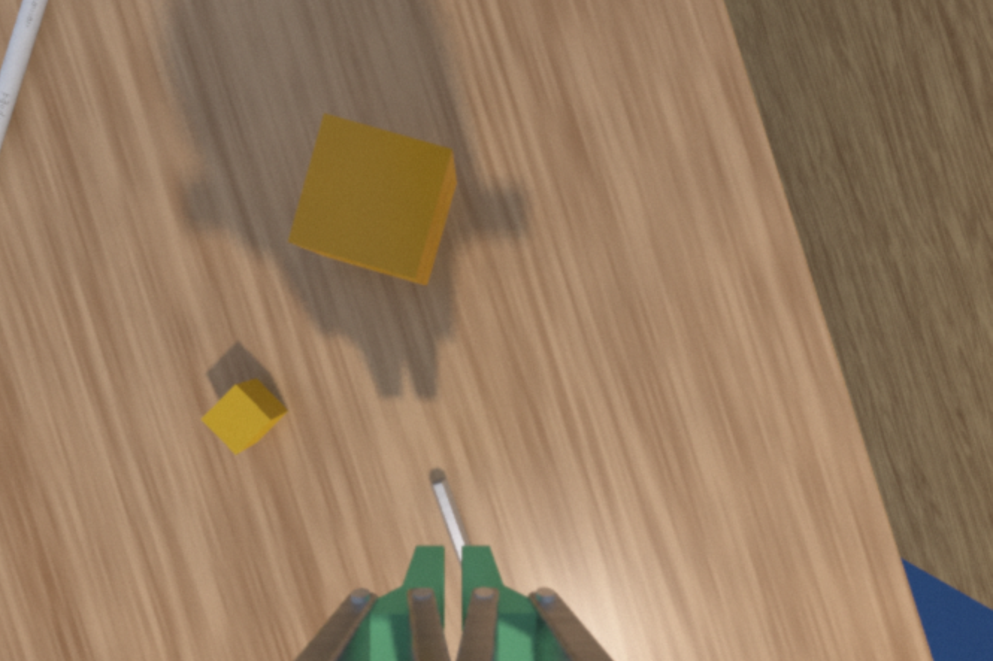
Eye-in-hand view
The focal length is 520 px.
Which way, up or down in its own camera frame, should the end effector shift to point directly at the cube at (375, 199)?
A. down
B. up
B
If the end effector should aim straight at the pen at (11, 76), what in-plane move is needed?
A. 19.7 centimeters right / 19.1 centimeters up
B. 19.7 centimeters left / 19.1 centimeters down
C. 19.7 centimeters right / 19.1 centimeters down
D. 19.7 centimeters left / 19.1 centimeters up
D
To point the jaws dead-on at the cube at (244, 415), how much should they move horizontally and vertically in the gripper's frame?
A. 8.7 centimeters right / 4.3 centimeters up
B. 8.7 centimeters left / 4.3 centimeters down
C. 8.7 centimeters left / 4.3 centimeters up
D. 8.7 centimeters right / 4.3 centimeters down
C
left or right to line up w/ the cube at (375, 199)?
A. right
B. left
B
